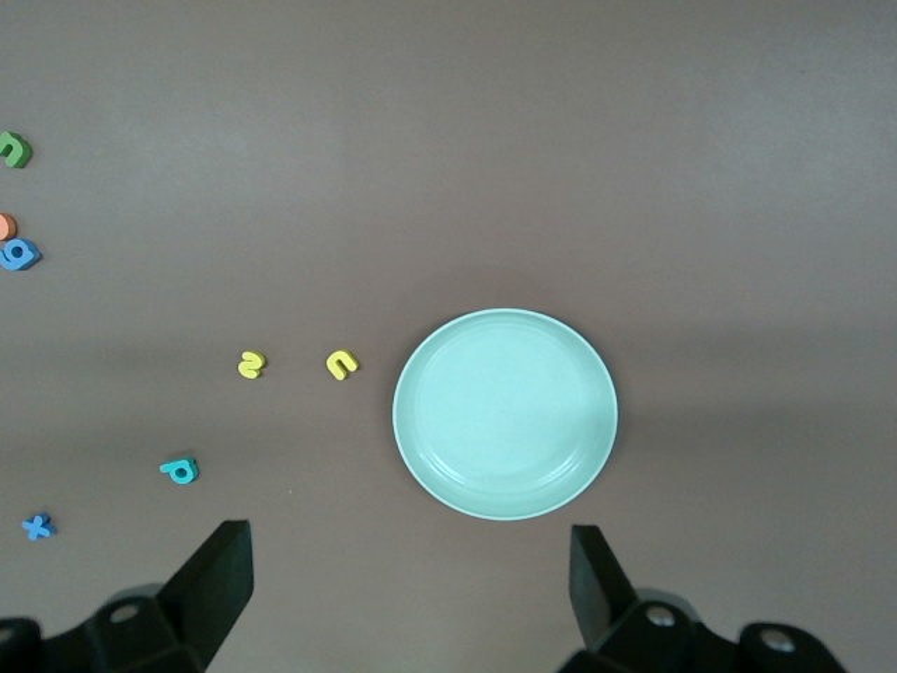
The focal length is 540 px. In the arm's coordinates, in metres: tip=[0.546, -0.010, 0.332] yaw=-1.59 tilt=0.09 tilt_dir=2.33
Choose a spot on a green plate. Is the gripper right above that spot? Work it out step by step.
Green plate: at (505, 414)
Where the gripper would land: (460, 339)
Offset right in the image ~ 0.040 m
Offset up in the image ~ -0.071 m
Image right, in the arm's axes = (cos(yaw), sin(yaw)) = (cos(-1.59), sin(-1.59)) = (-0.019, -1.000)
Image up, in the arm's axes = (-sin(yaw), cos(yaw)) = (1.000, -0.019)
Move = offset right * image right + offset up * image up = 0.040 * (-0.019, -1.000) + (-0.071) * (1.000, -0.019) = (-0.072, -0.039) m
Goal = tip + move = (0.546, -0.010) + (-0.072, -0.039) = (0.474, -0.049) m
Length of the move = sqrt((-0.072)**2 + (-0.039)**2) = 0.082 m
Lined up (within 0.02 m)? 0.082 >= 0.02, so no
